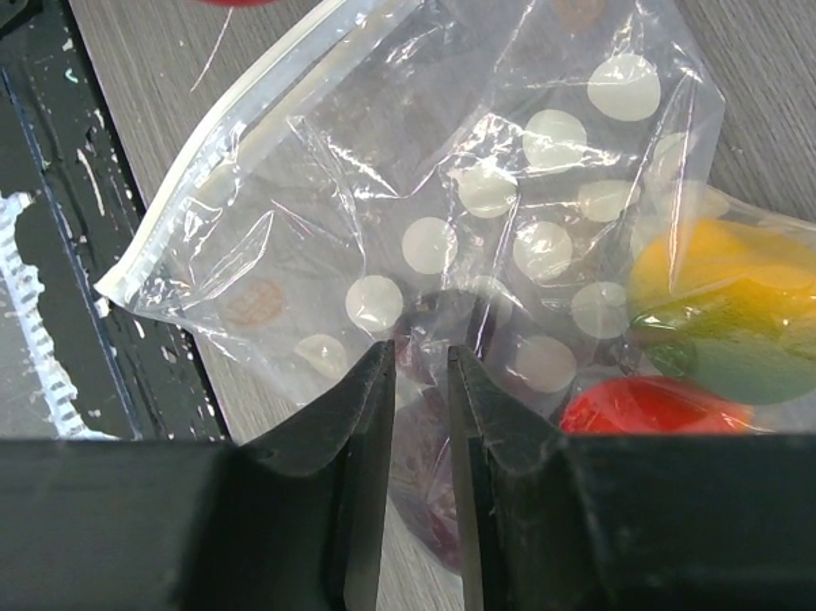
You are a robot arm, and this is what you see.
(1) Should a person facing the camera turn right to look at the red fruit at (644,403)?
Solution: no
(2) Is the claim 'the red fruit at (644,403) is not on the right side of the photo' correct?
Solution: no
